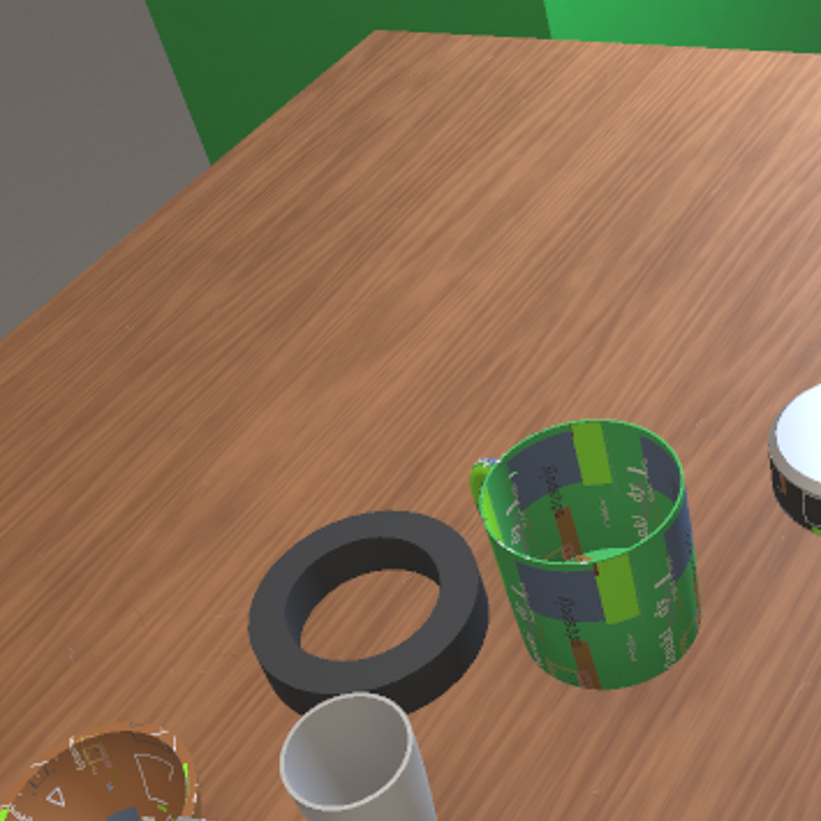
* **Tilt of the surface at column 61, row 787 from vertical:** 22 degrees
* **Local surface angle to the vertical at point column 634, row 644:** 2 degrees
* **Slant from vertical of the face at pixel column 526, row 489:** 1 degree
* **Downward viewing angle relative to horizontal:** 38 degrees
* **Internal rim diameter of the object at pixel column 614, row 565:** 3.3 inches
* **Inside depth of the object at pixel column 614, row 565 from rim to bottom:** 3.2 inches
